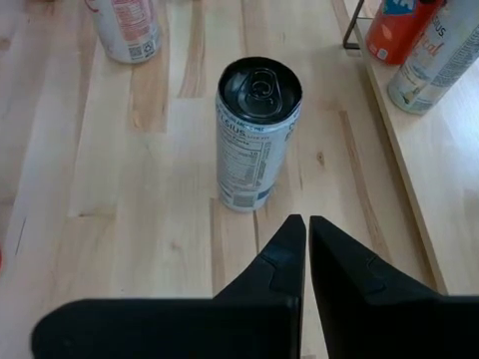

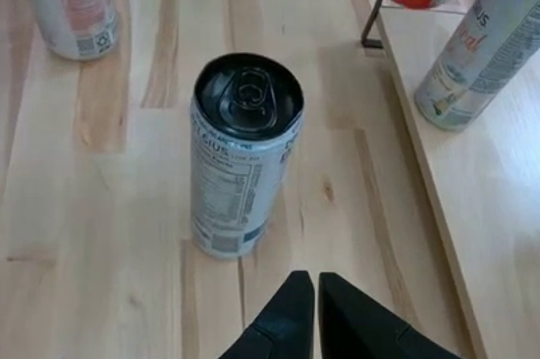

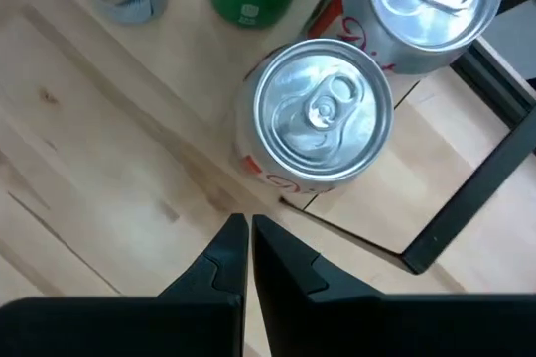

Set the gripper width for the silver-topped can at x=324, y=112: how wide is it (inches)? Approx. 2.3 in.
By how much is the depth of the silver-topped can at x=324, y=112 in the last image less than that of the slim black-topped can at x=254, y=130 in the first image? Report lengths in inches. 3.3 in.
